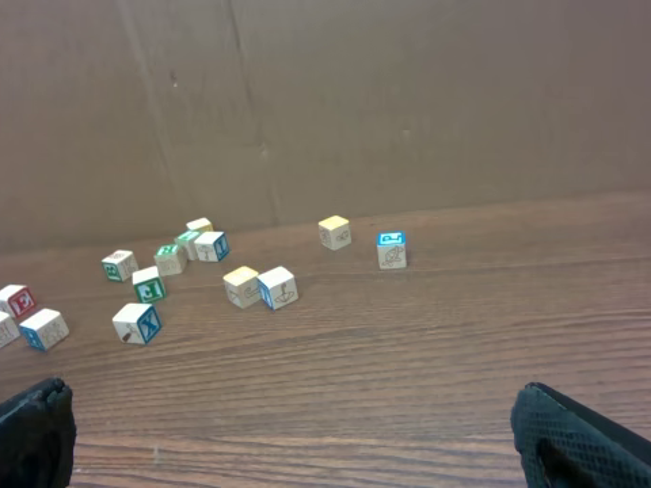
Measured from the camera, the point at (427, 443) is 289 millimeters away.
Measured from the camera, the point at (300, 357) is 384 millimeters away.
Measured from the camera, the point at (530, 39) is 513 millimeters away.
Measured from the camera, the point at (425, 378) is 340 millimeters away.
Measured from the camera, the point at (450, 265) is 482 millimeters away.
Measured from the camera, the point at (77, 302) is 537 millimeters away.
